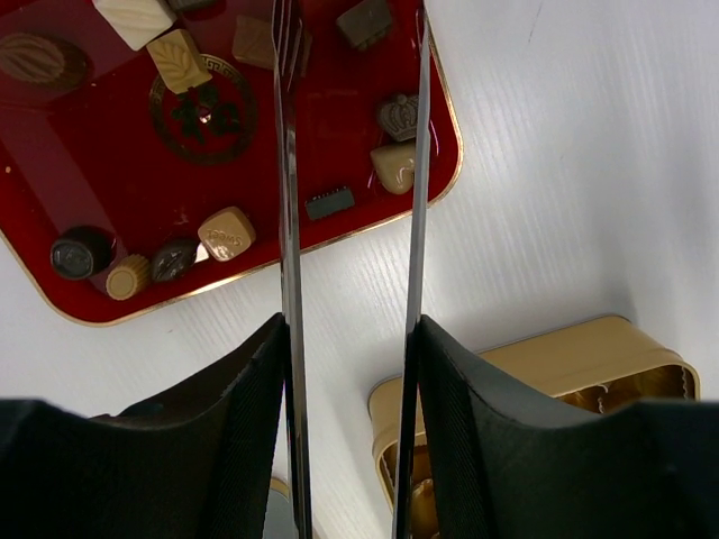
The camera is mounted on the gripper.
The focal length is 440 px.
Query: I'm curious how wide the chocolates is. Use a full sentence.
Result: In reality, the chocolates are 2.8 centimetres wide.
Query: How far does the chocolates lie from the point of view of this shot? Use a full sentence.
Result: The chocolates lie at roughly 23.8 centimetres from the camera.
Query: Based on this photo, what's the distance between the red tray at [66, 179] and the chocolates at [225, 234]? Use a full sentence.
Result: Measured point to point, the red tray and the chocolates are 9.1 centimetres apart.
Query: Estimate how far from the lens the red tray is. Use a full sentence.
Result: Seen from the camera, the red tray lies at a depth of 23.7 centimetres.
